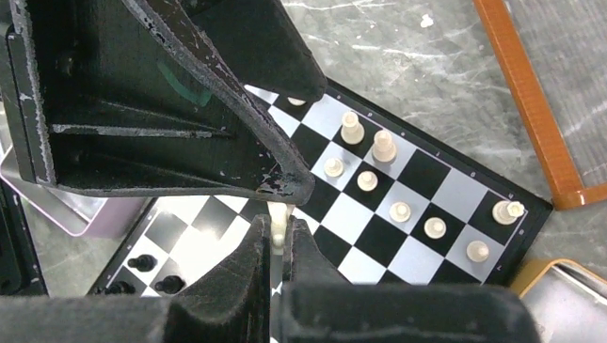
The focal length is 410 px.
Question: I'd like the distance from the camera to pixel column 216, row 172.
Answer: approx. 13 centimetres

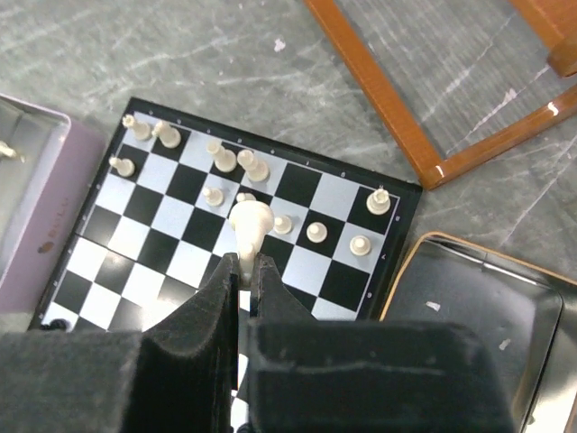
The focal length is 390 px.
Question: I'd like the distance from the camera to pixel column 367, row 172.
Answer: approx. 32 centimetres

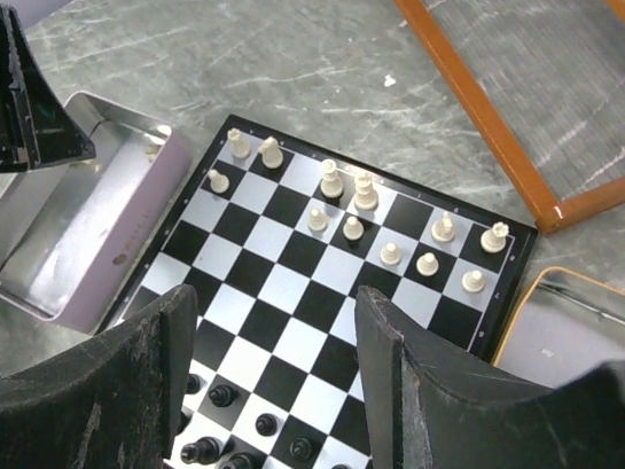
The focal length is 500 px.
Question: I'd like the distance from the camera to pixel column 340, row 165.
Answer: approx. 42 centimetres

